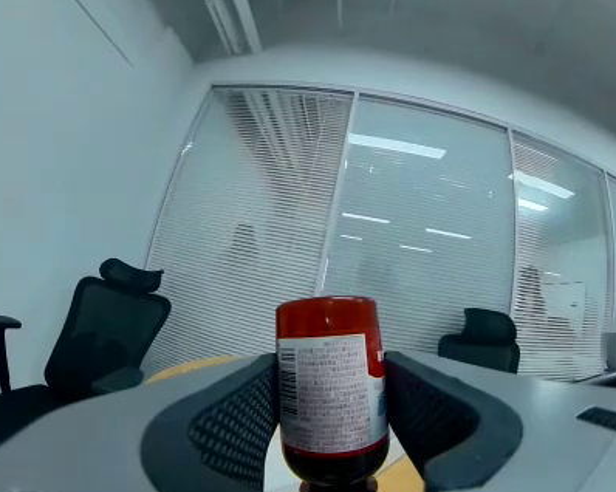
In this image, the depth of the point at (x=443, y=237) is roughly 43.2 inches.
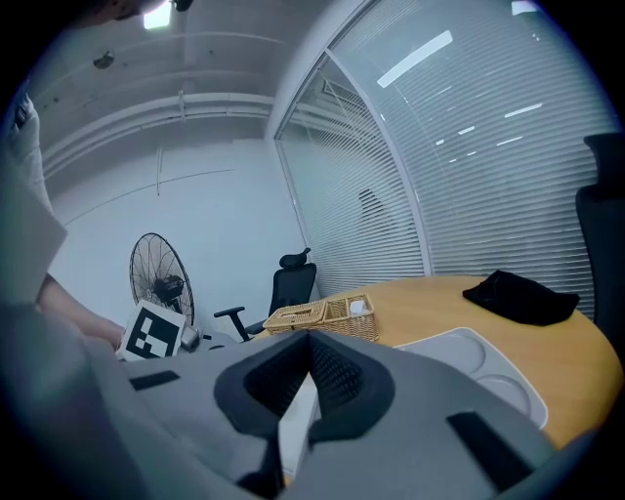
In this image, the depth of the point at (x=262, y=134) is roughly 59.3 inches.
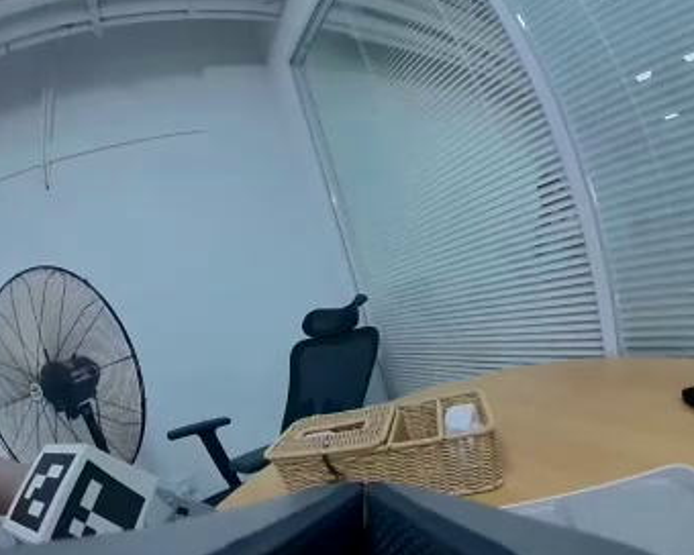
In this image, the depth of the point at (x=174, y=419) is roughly 46.8 inches.
